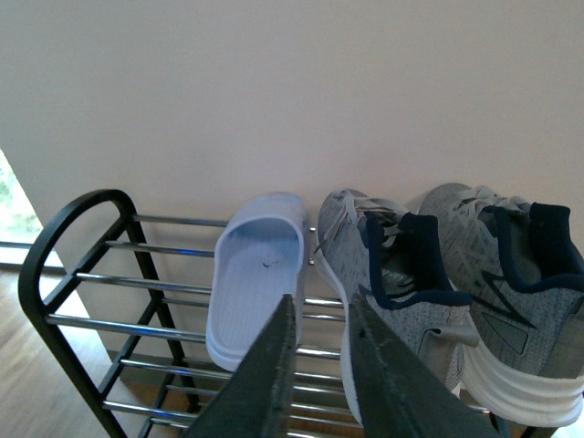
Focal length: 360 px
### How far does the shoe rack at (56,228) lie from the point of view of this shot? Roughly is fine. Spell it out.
thirty-eight centimetres

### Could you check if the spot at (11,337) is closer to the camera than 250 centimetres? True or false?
true

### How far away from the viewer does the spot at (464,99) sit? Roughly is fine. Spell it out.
forty centimetres

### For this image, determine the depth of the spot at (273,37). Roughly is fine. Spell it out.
thirty-nine centimetres

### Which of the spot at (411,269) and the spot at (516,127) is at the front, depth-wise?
the spot at (411,269)

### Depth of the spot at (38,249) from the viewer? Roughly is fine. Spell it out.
thirty-six centimetres

